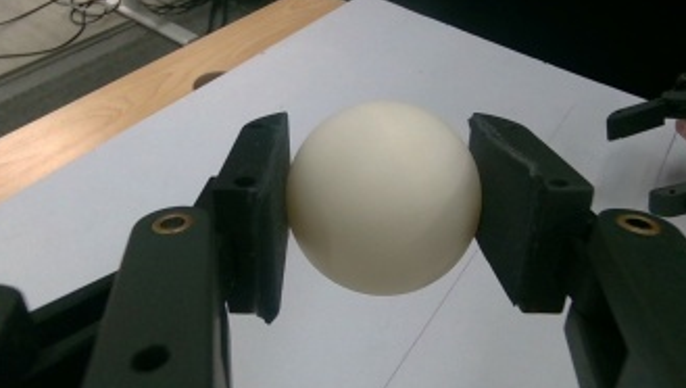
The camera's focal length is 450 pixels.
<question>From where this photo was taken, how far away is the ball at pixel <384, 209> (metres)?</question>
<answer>0.094 m</answer>
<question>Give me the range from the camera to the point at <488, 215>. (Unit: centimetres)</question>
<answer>10.2 cm</answer>
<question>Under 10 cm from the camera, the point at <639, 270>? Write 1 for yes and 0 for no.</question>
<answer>1</answer>
